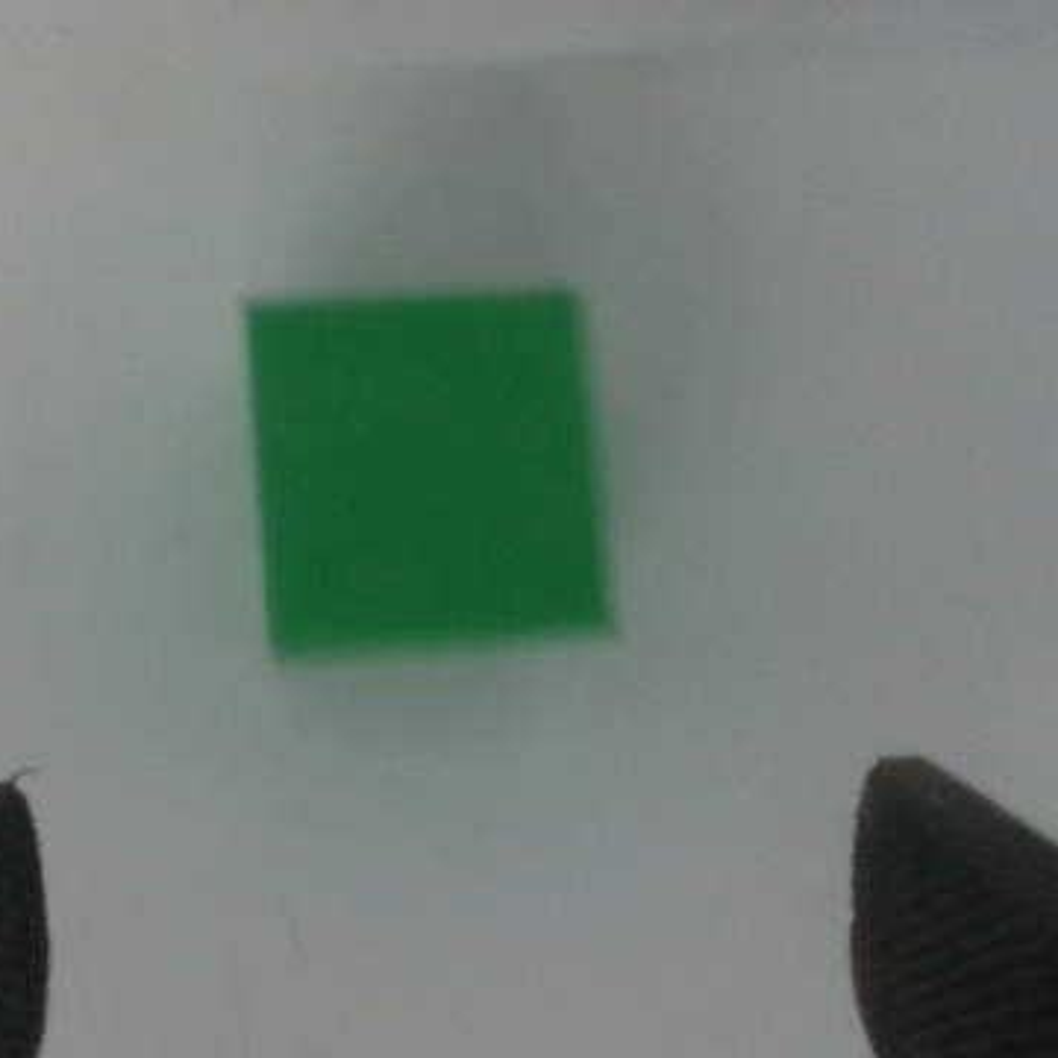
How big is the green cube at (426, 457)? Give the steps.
True size: about 5.0 cm
Edges: (414, 298), (440, 640)
Apparent size = sqrt((440 - 414)^2 + (640 - 298)^2) = 343 px
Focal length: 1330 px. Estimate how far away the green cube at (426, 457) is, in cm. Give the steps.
Distance from the camera = focal length * true size / apparent size = 1330 * 5.0 / 343 = 19.4 cm
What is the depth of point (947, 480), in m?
0.247
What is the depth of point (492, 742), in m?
0.238
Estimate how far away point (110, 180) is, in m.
0.237
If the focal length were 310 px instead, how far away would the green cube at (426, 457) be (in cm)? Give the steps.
Distance from the camera = focal length * true size / apparent size = 310 * 5.0 / 343 = 4.5 cm
